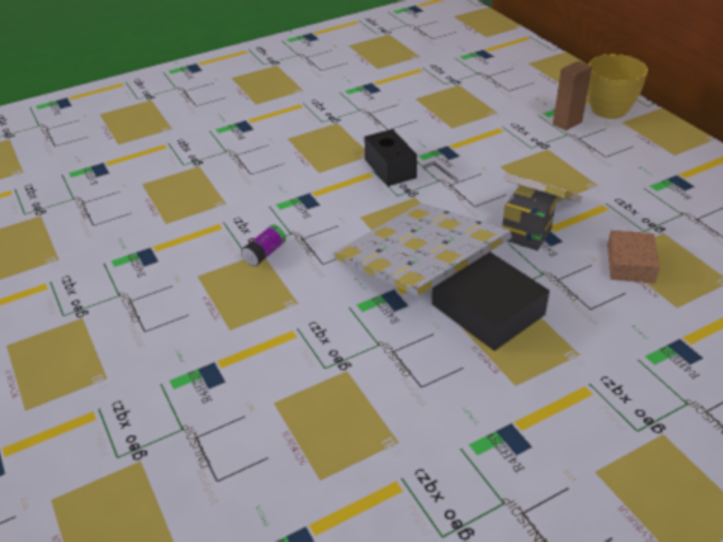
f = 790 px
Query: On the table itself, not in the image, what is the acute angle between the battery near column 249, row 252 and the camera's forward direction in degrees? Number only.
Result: 37
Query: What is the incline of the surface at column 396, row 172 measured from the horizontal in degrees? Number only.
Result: 90
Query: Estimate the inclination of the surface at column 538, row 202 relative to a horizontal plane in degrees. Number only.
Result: 0
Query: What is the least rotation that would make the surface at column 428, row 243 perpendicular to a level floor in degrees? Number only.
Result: 74
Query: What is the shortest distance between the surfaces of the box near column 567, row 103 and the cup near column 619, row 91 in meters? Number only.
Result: 0.017
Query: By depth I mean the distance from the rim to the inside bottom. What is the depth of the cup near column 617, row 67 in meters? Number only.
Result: 0.064
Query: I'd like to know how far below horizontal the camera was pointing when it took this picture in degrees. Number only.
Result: 42
